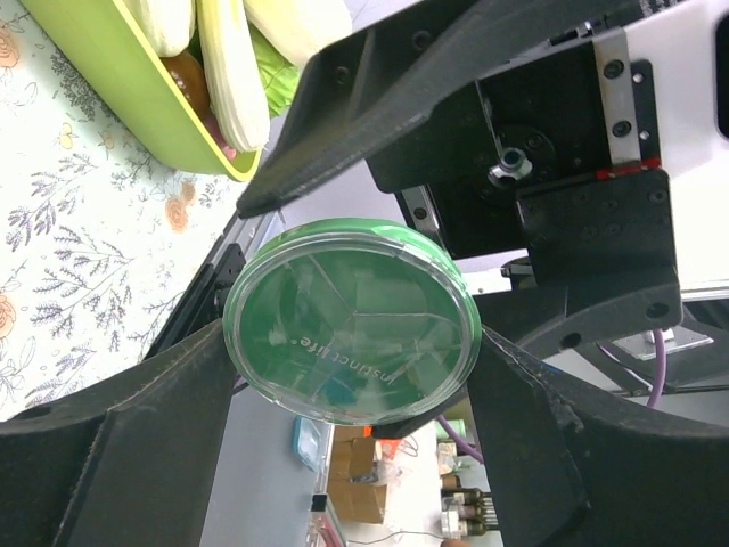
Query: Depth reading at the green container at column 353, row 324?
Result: ~4.8 in
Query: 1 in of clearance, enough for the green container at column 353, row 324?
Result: no
